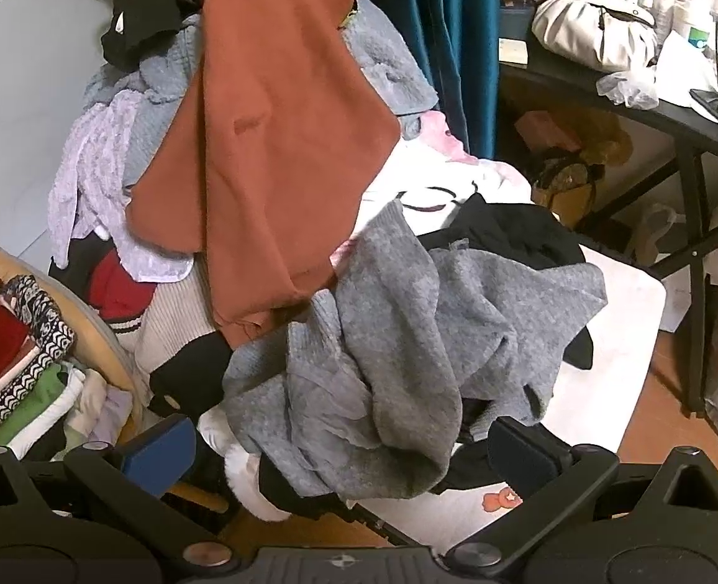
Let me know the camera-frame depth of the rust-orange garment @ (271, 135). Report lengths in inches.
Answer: 17.4 inches
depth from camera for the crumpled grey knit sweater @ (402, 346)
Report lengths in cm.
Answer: 39.5 centimeters
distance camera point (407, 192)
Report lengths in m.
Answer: 0.534 meters
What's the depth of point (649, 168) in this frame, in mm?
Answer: 1046 millimeters
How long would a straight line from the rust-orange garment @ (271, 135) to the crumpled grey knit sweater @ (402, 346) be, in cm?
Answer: 24.4 centimeters
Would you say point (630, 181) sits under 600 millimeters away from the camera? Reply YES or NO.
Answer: NO
